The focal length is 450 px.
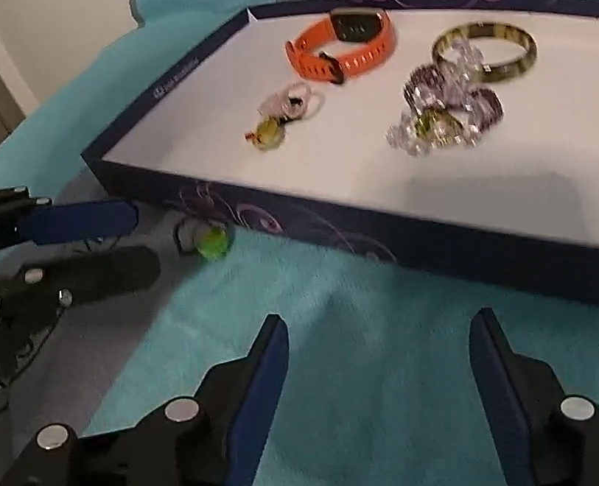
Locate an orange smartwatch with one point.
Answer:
(343, 43)

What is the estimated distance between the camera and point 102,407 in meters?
0.173

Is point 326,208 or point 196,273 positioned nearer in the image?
point 326,208

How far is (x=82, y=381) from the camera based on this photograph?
18.6 cm

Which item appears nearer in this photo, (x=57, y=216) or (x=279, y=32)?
(x=57, y=216)

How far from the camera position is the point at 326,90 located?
0.260 metres

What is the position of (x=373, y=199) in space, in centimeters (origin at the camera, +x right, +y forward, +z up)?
(3.1, 19.1, 1.9)

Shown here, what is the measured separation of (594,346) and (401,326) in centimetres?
6.6

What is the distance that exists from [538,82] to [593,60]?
0.044 meters

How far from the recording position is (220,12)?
47.5 cm

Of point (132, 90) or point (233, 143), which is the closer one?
point (233, 143)

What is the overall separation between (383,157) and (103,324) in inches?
6.18

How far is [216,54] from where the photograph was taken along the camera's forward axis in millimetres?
322

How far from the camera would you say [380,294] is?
0.162m

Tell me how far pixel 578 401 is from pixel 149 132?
0.913 feet

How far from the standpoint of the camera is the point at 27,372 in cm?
20.1

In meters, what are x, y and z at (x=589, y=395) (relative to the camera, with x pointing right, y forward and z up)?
(0.084, 0.109, -0.048)

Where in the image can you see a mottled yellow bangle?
[485,51]

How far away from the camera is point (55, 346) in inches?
8.12
